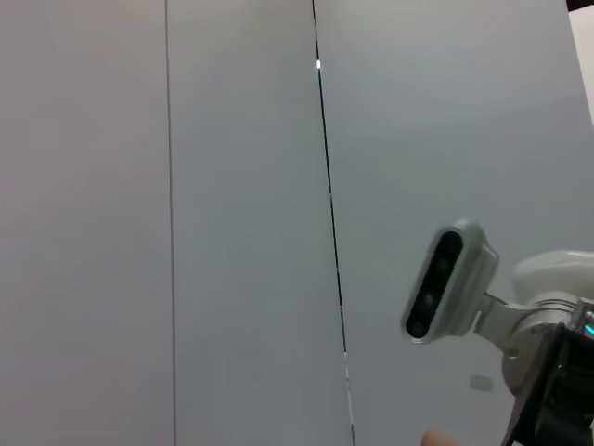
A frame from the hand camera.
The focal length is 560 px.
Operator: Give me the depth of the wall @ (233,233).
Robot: Roughly 69.7 centimetres
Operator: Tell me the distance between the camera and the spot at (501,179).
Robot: Roughly 84.3 centimetres
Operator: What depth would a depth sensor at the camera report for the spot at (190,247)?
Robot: Roughly 62.2 centimetres
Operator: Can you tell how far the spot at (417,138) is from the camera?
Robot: Roughly 91.3 centimetres
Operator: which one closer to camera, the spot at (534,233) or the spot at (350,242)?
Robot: The spot at (534,233)
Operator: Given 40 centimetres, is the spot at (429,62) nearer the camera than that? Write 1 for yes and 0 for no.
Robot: 0
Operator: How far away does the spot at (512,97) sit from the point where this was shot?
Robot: Roughly 84.4 centimetres
